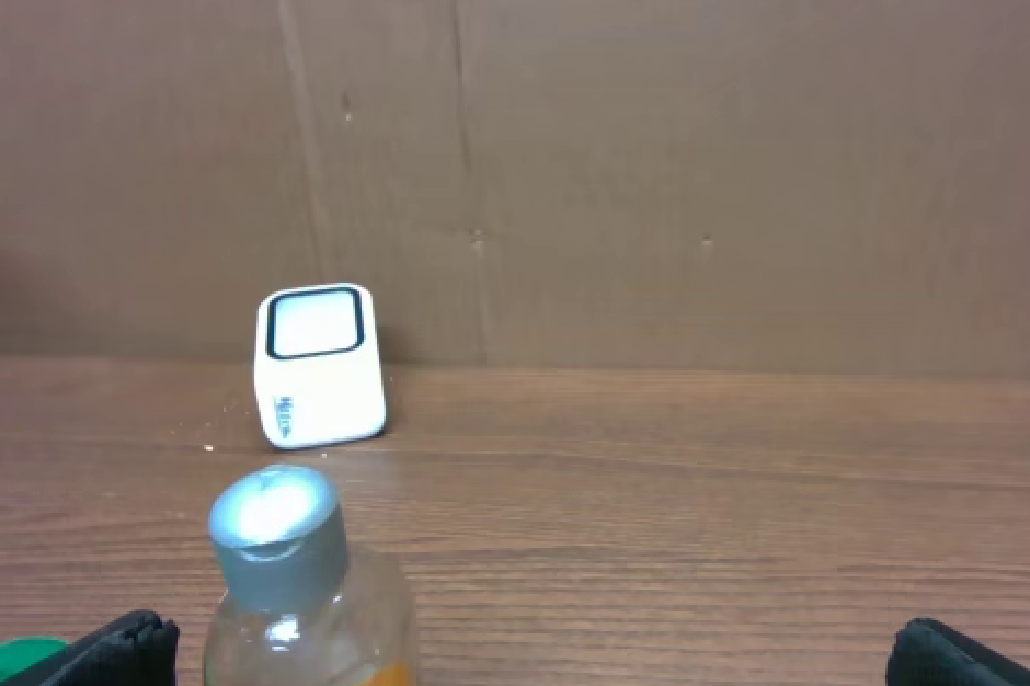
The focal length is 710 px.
The white barcode scanner at [321, 393] less wide than 130 mm? Return a boolean.
Answer: True
Compute the depth of the white barcode scanner at [321, 393] in camera coordinates. Answer in millimetres.
Answer: 510 mm
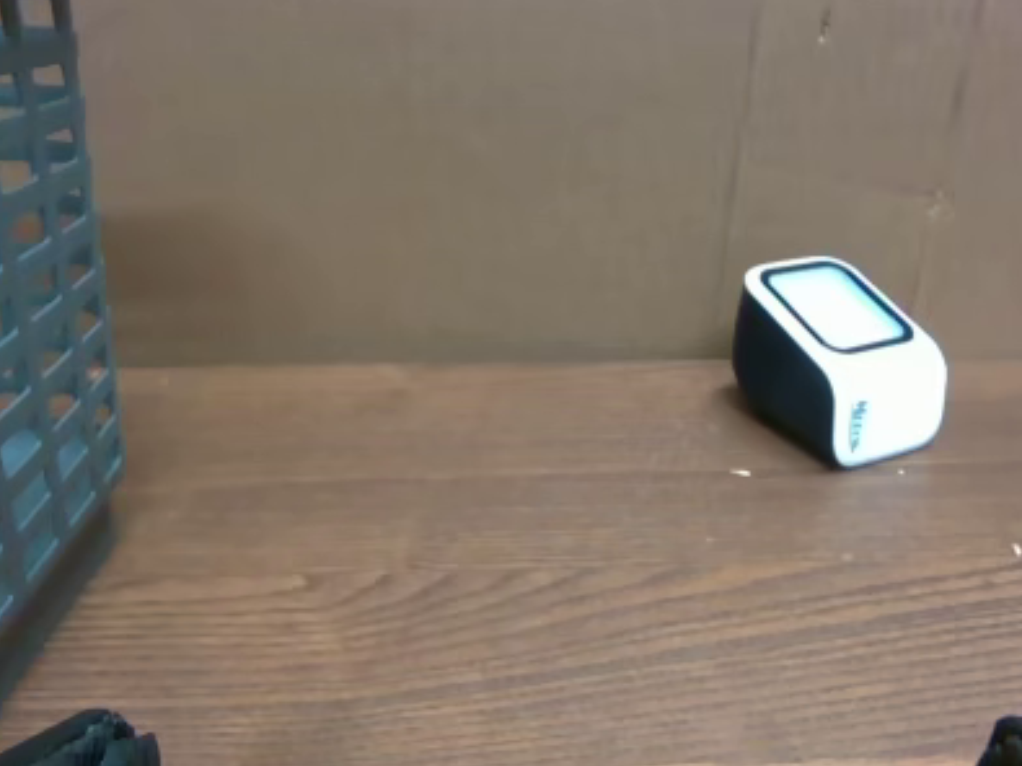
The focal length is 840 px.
Compute the depth of the white barcode scanner at [842, 371] in camera coordinates. Answer in millimetres.
Answer: 468 mm
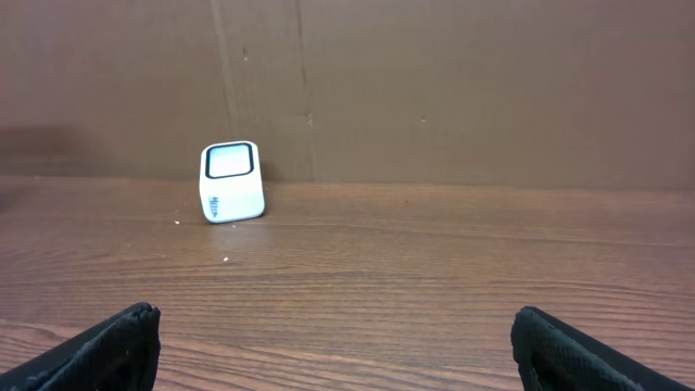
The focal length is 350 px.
Compute the depth of the white barcode scanner at [232, 201] in camera coordinates. Answer in millimetres.
Answer: 514 mm
